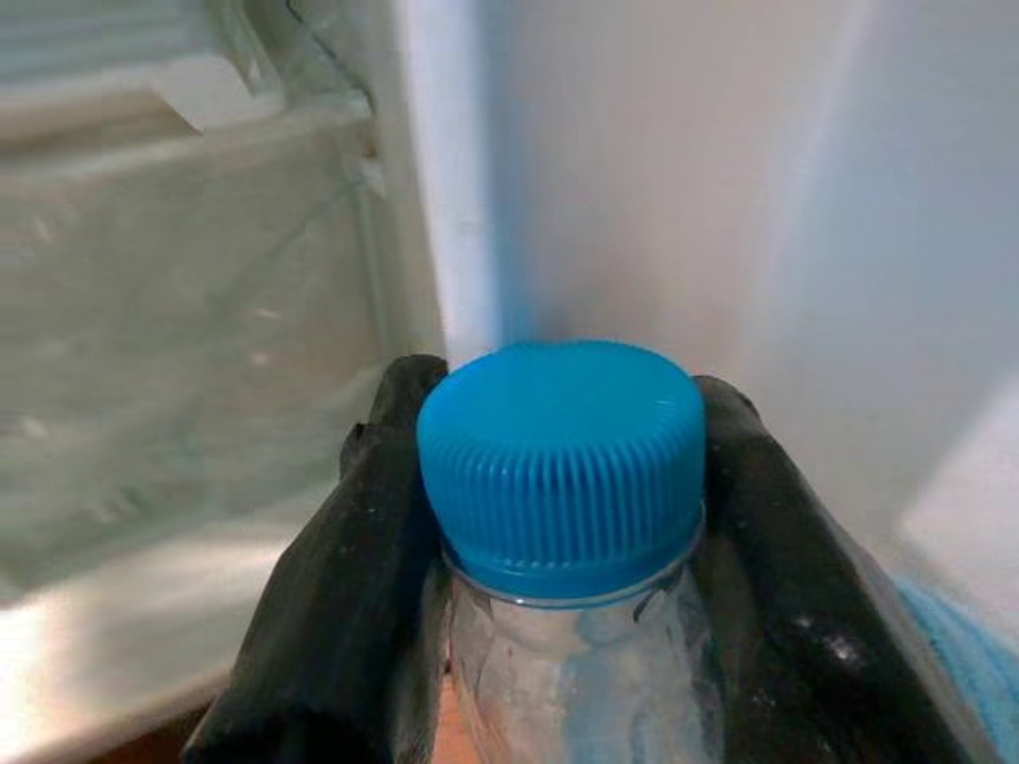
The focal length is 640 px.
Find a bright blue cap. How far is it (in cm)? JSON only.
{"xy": [561, 446], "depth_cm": 6.1}
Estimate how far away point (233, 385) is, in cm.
31.1
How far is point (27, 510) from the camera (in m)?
0.306
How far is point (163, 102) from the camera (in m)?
0.209
